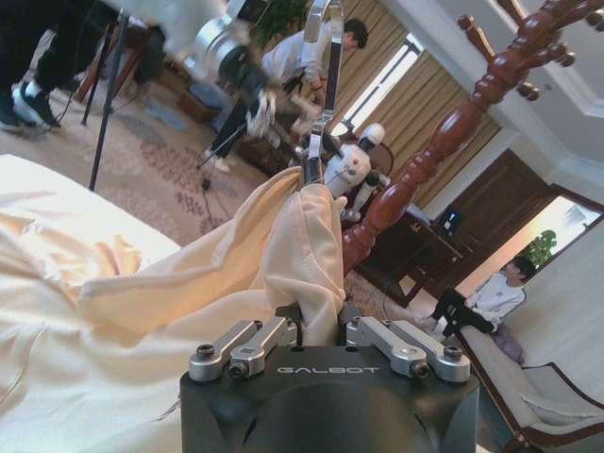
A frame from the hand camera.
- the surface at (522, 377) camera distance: 3.20 m
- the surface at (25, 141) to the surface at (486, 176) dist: 4.61 m
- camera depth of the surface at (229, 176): 3.34 m
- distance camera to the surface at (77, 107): 2.36 m
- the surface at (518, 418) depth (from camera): 2.59 m
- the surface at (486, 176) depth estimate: 4.55 m
